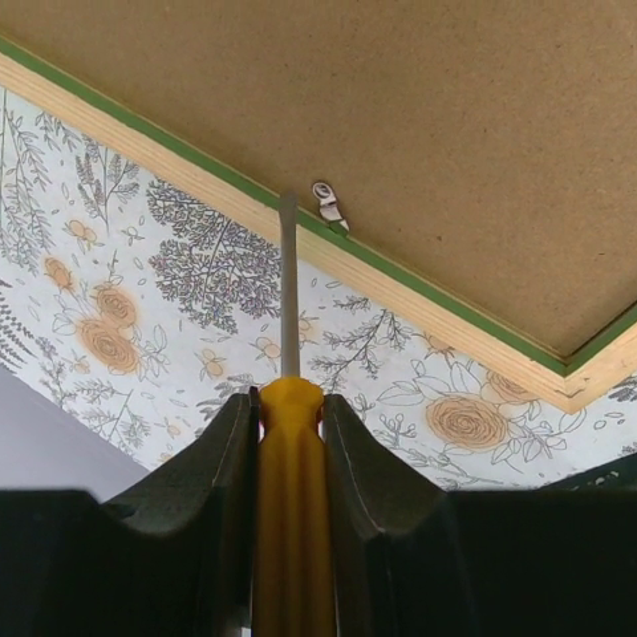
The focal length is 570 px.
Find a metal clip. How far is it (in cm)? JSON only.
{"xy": [328, 199], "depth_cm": 21.5}
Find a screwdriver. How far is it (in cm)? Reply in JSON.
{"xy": [292, 580], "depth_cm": 9.5}
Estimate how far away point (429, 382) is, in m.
0.27
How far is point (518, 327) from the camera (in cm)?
22.1
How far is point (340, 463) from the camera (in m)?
0.09
